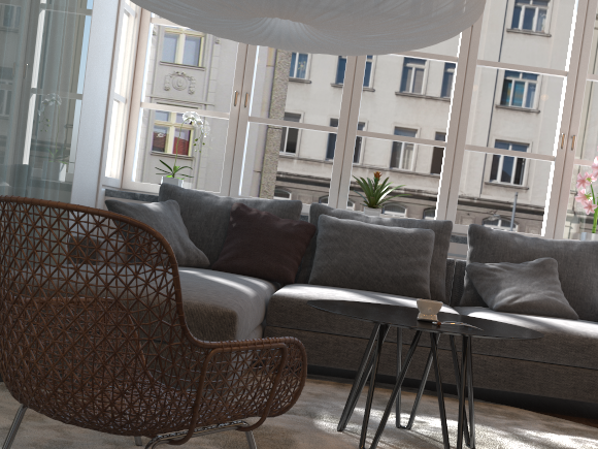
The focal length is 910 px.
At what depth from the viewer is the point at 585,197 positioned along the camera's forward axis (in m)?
5.59

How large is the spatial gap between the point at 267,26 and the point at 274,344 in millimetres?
1679

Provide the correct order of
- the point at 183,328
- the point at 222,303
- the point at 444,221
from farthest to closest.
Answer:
the point at 444,221 → the point at 222,303 → the point at 183,328

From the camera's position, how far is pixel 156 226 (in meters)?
4.81

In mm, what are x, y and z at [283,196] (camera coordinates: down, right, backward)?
(-1876, -1077, -62744)

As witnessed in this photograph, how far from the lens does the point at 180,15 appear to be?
138 inches

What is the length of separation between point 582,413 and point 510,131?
55242 millimetres

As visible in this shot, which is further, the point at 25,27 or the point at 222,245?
the point at 222,245

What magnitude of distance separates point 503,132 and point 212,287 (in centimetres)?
5624

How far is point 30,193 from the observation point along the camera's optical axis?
170 inches

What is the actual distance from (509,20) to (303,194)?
17455 mm

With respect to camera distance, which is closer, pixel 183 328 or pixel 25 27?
pixel 183 328

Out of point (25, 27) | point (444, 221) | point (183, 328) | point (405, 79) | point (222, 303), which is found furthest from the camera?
point (405, 79)

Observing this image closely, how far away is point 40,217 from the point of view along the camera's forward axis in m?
2.11

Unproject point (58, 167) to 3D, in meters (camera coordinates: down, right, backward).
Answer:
(-0.28, -1.21, -4.67)

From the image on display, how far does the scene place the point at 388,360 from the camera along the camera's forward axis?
423 cm

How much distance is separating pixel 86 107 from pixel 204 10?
6.20 feet

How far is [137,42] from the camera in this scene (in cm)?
589

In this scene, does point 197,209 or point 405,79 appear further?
point 405,79

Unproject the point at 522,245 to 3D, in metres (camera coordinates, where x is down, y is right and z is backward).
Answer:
(0.12, 1.25, -5.08)

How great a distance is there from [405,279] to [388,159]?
56.2 m

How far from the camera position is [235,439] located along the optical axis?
2.99m

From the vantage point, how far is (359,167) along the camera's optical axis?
61.3m
